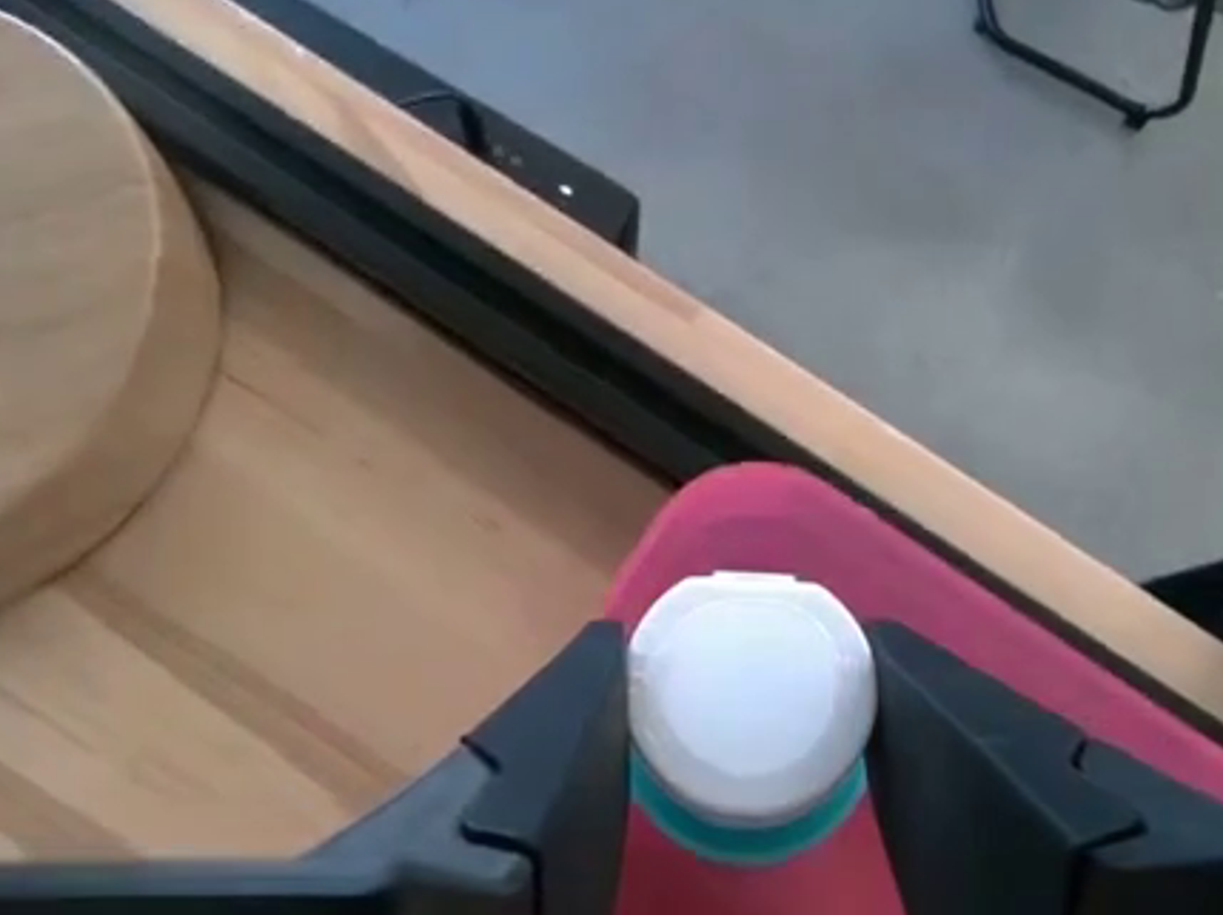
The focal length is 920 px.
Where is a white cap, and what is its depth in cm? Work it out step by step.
Pixel: (754, 685)
Opposite edges: (751, 574), (751, 825)
Span in pixels = 825 − 574 = 251 px
Actual span ≈ 2.6 cm
Distance from the camera = focal length × actual span / span in pixels = 920 × 2.6 / 251 = 9.5 cm
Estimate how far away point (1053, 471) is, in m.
1.169
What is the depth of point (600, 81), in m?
1.269
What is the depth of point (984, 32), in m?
1.339
